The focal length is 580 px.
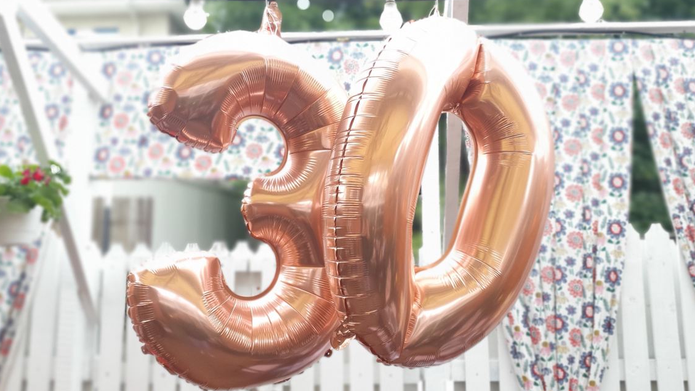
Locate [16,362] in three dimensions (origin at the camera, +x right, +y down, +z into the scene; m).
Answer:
(-1.62, 0.82, 2.85)

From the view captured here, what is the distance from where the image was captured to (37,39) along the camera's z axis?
306 cm

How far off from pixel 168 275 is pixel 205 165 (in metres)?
2.01

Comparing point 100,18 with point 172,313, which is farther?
point 100,18

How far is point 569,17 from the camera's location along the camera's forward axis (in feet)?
19.2

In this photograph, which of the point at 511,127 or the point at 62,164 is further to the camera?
the point at 62,164

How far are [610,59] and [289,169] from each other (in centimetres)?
225

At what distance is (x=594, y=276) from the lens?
8.54 feet

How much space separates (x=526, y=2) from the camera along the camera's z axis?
6.08 meters

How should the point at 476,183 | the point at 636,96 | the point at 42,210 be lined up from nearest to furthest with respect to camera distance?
the point at 476,183
the point at 42,210
the point at 636,96

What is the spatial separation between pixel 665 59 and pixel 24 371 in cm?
340

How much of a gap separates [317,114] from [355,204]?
295 mm

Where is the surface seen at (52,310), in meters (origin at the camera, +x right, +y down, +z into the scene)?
(-1.45, 0.57, 2.87)

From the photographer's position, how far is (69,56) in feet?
8.71

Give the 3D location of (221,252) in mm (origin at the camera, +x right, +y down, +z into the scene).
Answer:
(-594, 268, 2757)

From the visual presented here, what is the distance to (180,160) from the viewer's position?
2868mm

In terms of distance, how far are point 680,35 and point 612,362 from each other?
155 centimetres

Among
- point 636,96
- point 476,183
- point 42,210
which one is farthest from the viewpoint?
point 636,96

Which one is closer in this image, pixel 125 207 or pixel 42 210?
pixel 42 210

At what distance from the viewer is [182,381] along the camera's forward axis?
2733mm

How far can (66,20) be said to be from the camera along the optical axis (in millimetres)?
6273

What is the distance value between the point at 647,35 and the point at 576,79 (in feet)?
1.20

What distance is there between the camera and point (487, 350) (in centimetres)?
260
